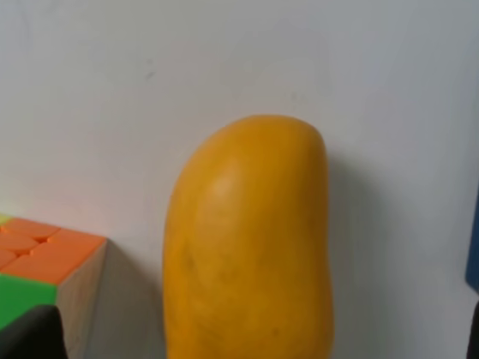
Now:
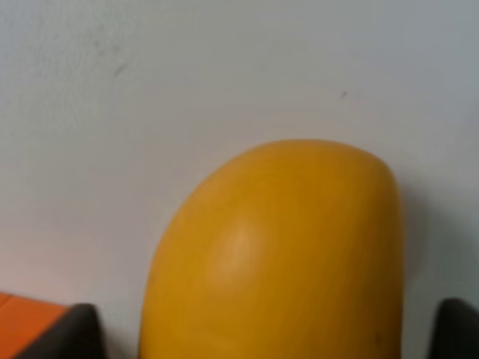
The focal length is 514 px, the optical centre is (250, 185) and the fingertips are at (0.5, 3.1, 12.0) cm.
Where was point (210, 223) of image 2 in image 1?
[212, 159]
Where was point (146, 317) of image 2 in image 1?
[170, 218]
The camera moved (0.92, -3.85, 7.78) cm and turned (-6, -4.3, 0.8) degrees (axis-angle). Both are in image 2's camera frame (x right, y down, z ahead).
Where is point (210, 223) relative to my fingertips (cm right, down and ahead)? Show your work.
Match in image 1: (212, 159)
Lens distortion: small
With the camera's turn undone = (212, 159) rotated by (6, 4.3, -0.8) degrees = (250, 105)
Disparity in y = 105 - 223 = -118 px
Pixels from centre = 105 - 185 = -80 px
Depth = (focal length × move down - pixels from centre × move ahead) / disparity = (514 × (-3.85) - (-80) × 7.78) / (-118) = (-1978.9 - (-622.4)) / (-118) = -1356.5 / (-118) = 11.5 cm
Right of the camera = (x - centre x) × depth / focal length = (210 - 250) × 11.5 / 514 = -0.9 cm
Down from the camera = (y - centre y) × depth / focal length = (223 - 185) × 11.5 / 514 = 0.9 cm
From the fingertips = (right, down, depth) - fingertips = (-0.9, 0.9, 11.5) - (0.5, 3.1, 12.0) = (-1.4, -2.2, -0.5) cm
Between the fingers? no
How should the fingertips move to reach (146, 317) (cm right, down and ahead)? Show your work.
Match in image 1: (170, 218)
Lens distortion: small
With the camera's turn undone = (170, 218) rotated by (6, 4.3, -0.8) degrees = (209, 165)
Disparity in y = 165 - 317 = -152 px
Pixels from centre = 165 - 185 = -20 px
Depth = (focal length × move down - pixels from centre × move ahead) / disparity = (514 × (-3.85) - (-20) × 7.78) / (-152) = (-1978.9 - (-155.6)) / (-152) = -1823.3 / (-152) = 12.0 cm
Right of the camera = (x - centre x) × depth / focal length = (146 - 250) × 12.0 / 514 = -2.4 cm
Down from the camera = (y - centre y) × depth / focal length = (317 - 185) × 12.0 / 514 = 3.1 cm
From the fingertips = (right, down, depth) - fingertips = (-2.4, 3.1, 12.0) - (0.5, 3.1, 12.0) = (-2.9, 0.0, 0.0) cm
Between the fingers? maybe
